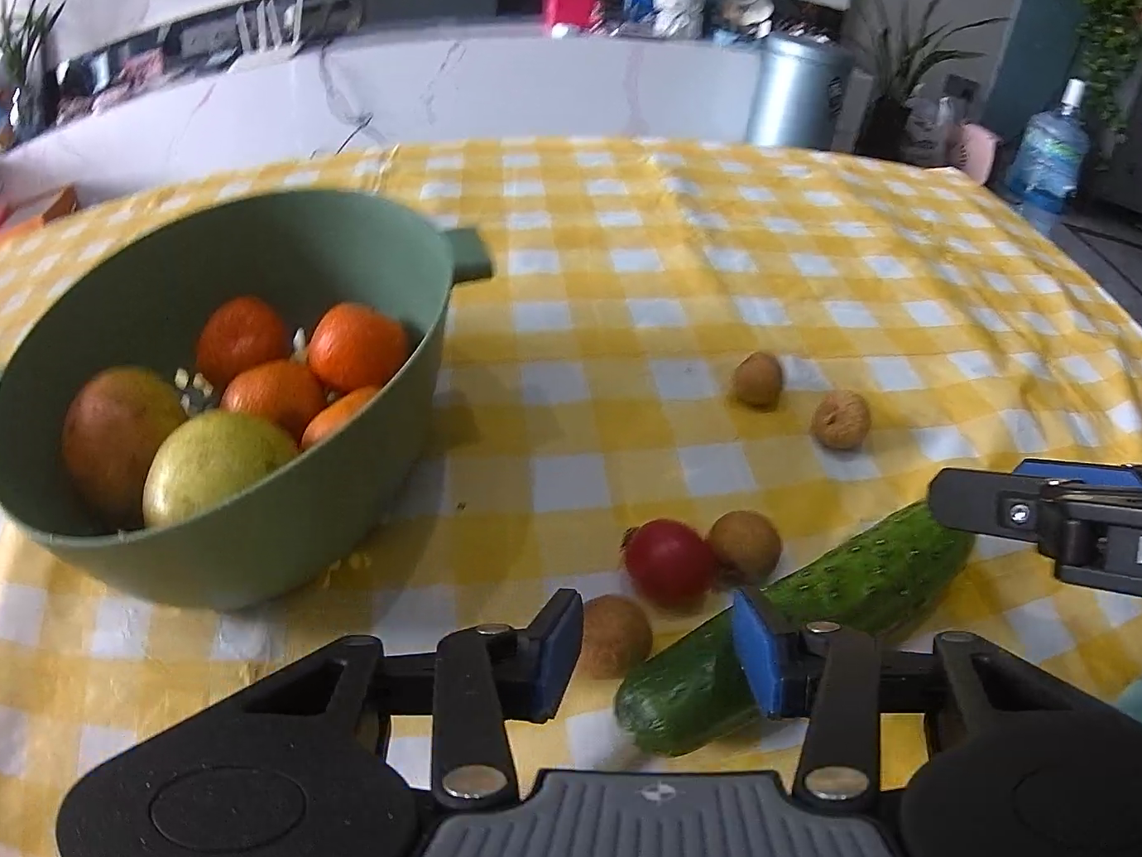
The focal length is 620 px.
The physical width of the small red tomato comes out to 2.9 cm.
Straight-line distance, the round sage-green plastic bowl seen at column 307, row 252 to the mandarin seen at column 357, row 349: 7.8 cm.
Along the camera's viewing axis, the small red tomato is 20.6 cm out.
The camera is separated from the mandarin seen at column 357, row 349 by 22.0 cm.
